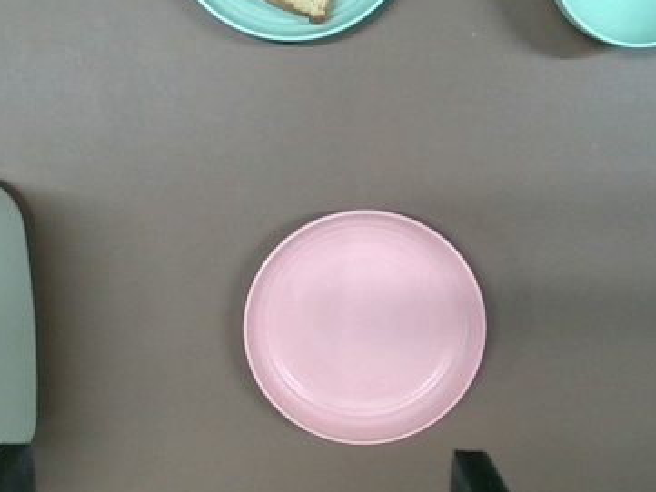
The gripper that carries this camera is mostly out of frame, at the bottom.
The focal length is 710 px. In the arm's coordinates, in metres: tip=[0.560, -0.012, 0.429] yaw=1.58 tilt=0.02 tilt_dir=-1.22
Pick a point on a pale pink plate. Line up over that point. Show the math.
Pale pink plate: pixel (366, 309)
Going straight down, the gripper lands at: (288, 249)
Offset right in the image ≈ 0.064 m
Offset up in the image ≈ -0.055 m
Image right, in the arm's axes = (cos(yaw), sin(yaw)) = (cos(1.58), sin(1.58)) = (-0.009, 1.000)
Image up, in the arm's axes = (-sin(yaw), cos(yaw)) = (-1.000, -0.009)
Move = offset right * image right + offset up * image up = 0.064 * (-0.009, 1.000) + (-0.055) * (-1.000, -0.009) = (0.054, 0.064) m
Goal = tip + move = (0.560, -0.012) + (0.054, 0.064) = (0.614, 0.052) m
Distance to move = sqrt(0.054^2 + 0.064^2) = 0.084 m
Lined up before moving (within 0.02 m)? 0.084 >= 0.02, so no
